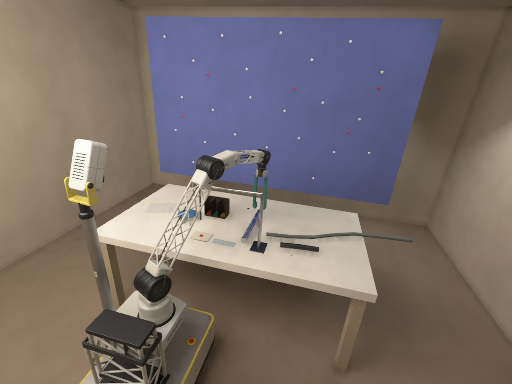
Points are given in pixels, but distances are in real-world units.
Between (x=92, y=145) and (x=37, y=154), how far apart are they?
84.64 inches

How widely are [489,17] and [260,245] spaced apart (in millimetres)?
3376

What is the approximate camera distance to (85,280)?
2.334m

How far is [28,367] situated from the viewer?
1.632m

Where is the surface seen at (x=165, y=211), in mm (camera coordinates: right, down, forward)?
(-757, 163, 2128)

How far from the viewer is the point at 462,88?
2934 mm

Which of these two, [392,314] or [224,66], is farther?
[224,66]

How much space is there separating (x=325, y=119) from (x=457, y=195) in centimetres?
195.0

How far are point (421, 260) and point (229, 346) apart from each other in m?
2.351

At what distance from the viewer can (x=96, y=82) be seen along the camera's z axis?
309.3 centimetres

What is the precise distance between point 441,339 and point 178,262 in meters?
2.376

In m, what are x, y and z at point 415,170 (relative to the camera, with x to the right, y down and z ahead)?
(2.123, -0.286, 3.386)

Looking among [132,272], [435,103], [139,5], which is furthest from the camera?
[139,5]

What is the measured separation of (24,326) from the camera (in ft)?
6.193

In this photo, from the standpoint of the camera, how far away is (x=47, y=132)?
262.0cm

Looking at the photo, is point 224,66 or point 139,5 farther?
point 139,5

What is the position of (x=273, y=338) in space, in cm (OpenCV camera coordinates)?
(13.1, 110.1, 191.1)

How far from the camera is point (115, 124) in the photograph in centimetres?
347.8

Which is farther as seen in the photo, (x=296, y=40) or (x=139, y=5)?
(x=139, y=5)

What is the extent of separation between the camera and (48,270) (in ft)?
7.951

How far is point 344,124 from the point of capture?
7.887 ft

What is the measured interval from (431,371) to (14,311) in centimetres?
312.9

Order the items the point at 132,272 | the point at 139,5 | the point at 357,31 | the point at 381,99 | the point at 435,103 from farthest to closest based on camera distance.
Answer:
the point at 139,5 > the point at 435,103 > the point at 132,272 > the point at 381,99 > the point at 357,31
